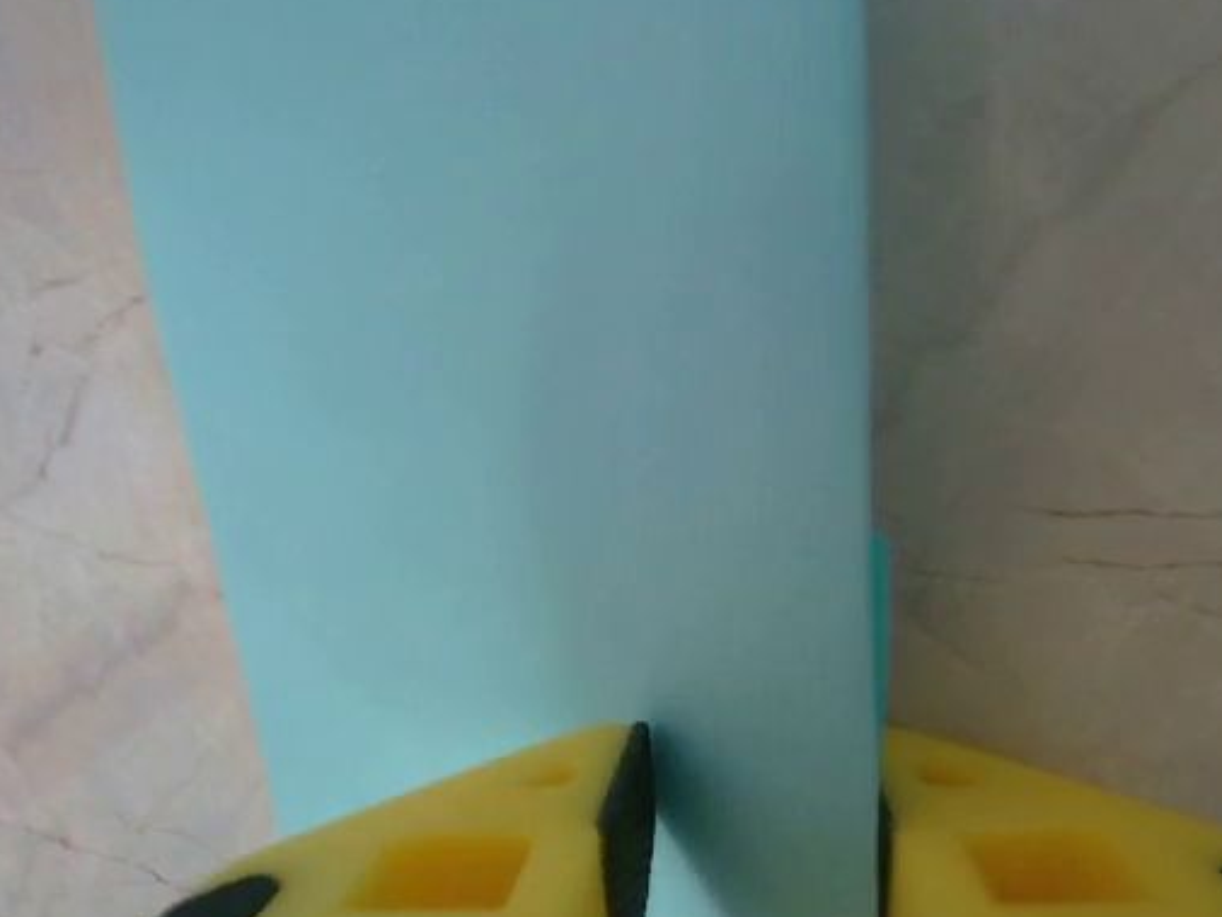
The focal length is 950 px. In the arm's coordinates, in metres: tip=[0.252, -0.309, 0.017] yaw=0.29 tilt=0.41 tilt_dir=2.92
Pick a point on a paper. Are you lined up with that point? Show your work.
Paper: pixel (492, 112)
Spot straight below the gripper: (746, 771)
Offset right in the image ~ -0.022 m
Offset up in the image ~ 0.062 m
Image right, in the arm's axes = (cos(yaw), sin(yaw)) = (cos(0.29), sin(0.29)) = (0.958, 0.286)
Image up, in the arm's axes = (-sin(yaw), cos(yaw)) = (-0.286, 0.958)
Move = offset right * image right + offset up * image up = -0.022 * (0.958, 0.286) + 0.062 * (-0.286, 0.958) = (-0.039, 0.053) m
Goal = tip + move = (0.252, -0.309) + (-0.039, 0.053) = (0.213, -0.256) m
Distance to move = sqrt((-0.039)**2 + 0.053**2) = 0.066 m
Lined up (within 0.02 m)? 0.066 >= 0.02, so no
